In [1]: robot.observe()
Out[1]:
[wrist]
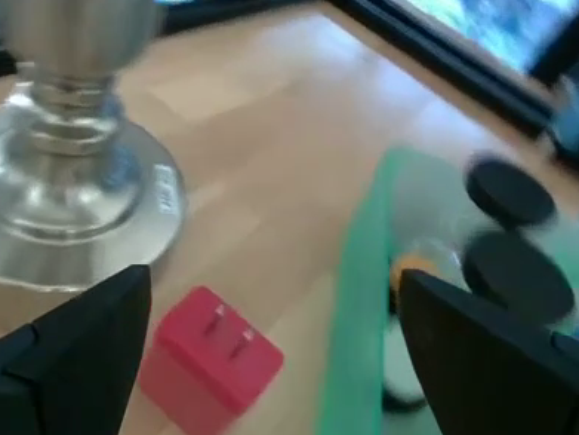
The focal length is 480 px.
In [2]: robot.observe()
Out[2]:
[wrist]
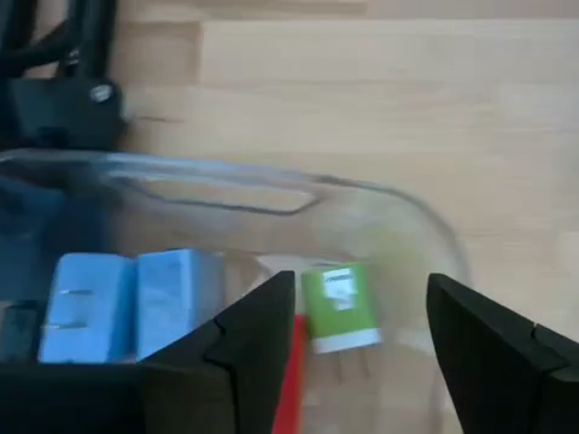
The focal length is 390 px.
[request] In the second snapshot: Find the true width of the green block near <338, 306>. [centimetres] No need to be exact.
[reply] That'd be about 3 centimeters.
